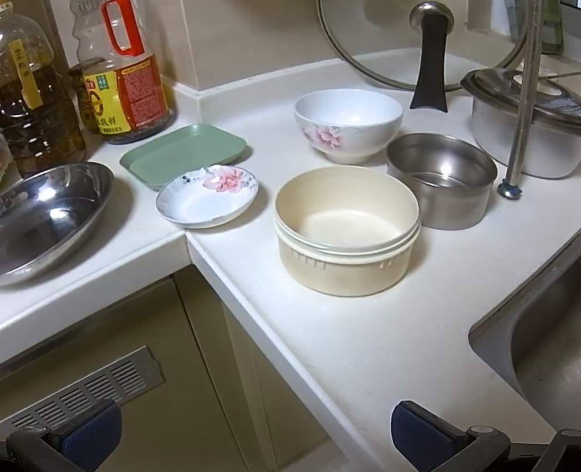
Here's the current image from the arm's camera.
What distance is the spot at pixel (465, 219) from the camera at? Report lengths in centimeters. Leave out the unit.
37.0
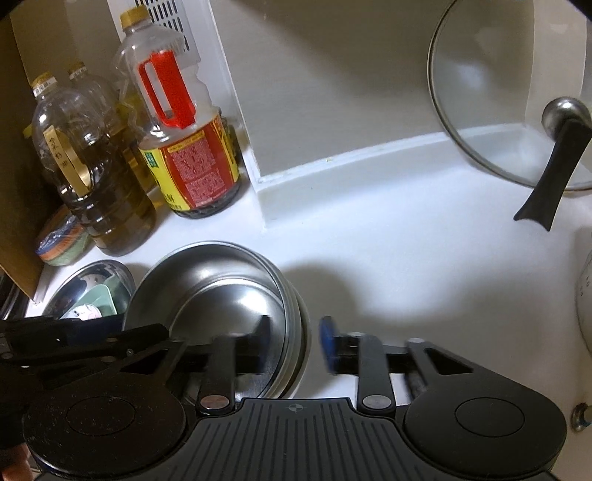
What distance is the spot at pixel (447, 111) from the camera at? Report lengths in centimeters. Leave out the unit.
28.3
